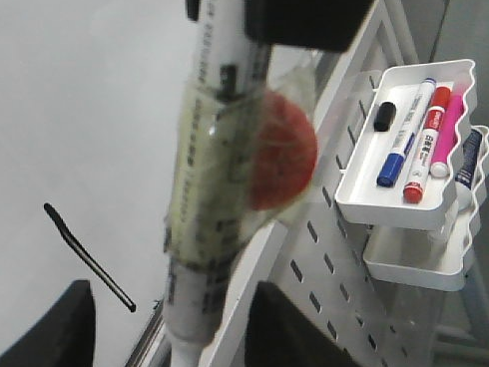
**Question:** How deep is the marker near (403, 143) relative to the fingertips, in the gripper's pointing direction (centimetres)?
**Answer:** 35.4 centimetres

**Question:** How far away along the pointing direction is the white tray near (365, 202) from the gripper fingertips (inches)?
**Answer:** 11.6 inches

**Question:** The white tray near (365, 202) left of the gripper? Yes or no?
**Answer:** No

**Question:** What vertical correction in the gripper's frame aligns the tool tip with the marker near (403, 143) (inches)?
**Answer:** Down by 2.6 inches

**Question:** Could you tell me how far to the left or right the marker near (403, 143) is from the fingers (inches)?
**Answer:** Right by 8.9 inches

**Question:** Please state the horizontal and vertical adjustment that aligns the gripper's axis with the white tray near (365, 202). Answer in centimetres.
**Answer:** Right by 17.2 centimetres and down by 10.1 centimetres

